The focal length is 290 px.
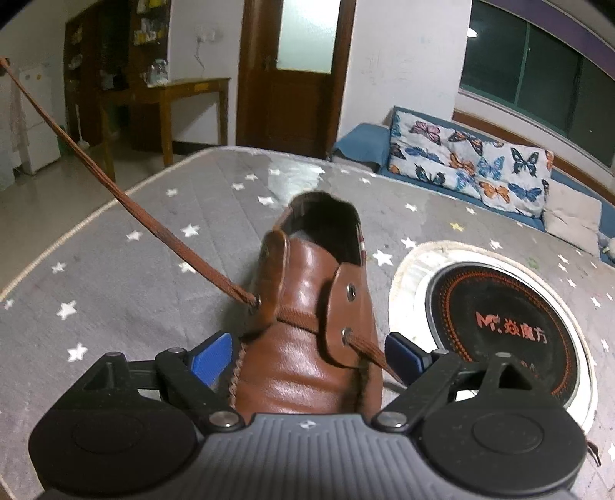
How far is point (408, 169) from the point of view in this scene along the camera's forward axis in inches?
59.54

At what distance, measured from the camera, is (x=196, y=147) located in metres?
2.375

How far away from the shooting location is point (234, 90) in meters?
1.985

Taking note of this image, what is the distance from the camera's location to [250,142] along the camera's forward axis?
2.305 meters

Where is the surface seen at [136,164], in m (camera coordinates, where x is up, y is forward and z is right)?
(0.996, 2.303, -1.680)

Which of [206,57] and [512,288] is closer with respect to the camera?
[512,288]

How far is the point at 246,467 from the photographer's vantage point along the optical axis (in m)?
0.041

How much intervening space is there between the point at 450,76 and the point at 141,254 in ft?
6.771

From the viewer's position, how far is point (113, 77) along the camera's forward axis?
283.8cm

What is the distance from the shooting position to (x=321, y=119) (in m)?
2.125

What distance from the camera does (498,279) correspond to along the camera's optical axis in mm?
332

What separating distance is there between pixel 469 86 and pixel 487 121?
0.487m

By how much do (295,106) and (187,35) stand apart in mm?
1252

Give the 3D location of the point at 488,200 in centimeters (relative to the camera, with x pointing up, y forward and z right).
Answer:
(39.3, 144.0, 109.1)

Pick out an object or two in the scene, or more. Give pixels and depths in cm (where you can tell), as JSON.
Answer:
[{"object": "brown lace", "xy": [127, 200]}, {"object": "round cooktop", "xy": [500, 330], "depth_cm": 25.9}, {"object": "leather shoe", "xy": [307, 307], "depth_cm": 16.0}]

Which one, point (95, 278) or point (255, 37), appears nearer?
point (95, 278)

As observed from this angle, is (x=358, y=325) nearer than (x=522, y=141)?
Yes

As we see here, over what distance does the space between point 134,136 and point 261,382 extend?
11.300ft
